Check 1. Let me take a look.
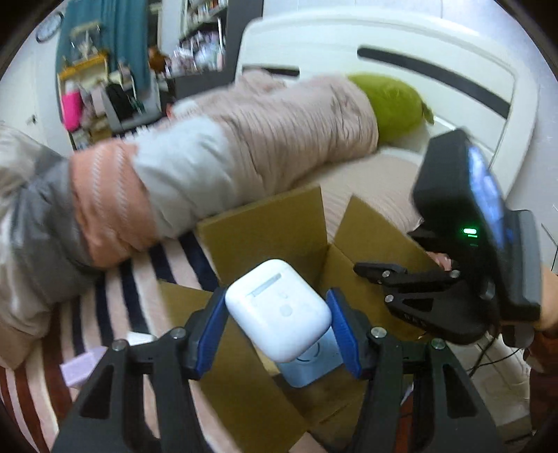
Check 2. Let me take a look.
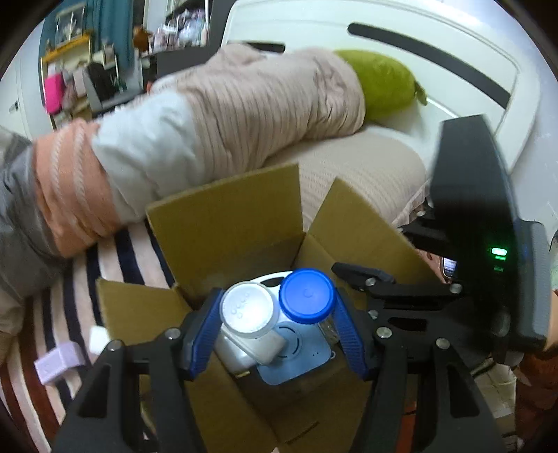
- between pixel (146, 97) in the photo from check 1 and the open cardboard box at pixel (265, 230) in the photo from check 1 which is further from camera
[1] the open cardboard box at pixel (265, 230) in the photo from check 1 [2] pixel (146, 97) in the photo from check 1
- [2] pixel (146, 97) in the photo from check 1
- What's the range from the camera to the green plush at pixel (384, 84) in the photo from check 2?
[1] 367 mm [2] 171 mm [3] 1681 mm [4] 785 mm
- [1] 367 mm
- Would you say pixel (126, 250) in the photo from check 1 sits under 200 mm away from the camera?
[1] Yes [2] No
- [2] No
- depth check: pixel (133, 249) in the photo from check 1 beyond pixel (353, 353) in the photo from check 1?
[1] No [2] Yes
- [2] Yes
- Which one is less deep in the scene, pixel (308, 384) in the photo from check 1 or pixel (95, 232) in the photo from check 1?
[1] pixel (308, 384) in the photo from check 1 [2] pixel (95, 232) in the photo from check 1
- [1] pixel (308, 384) in the photo from check 1
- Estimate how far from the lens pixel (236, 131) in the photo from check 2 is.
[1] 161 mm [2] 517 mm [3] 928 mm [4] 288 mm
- [4] 288 mm
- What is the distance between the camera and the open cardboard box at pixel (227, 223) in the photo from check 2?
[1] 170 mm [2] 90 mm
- [1] 170 mm
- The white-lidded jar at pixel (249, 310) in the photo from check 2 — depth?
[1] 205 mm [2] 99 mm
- [2] 99 mm
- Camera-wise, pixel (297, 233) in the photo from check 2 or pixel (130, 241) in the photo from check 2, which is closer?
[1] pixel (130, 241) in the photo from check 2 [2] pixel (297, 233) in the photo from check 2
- [2] pixel (297, 233) in the photo from check 2
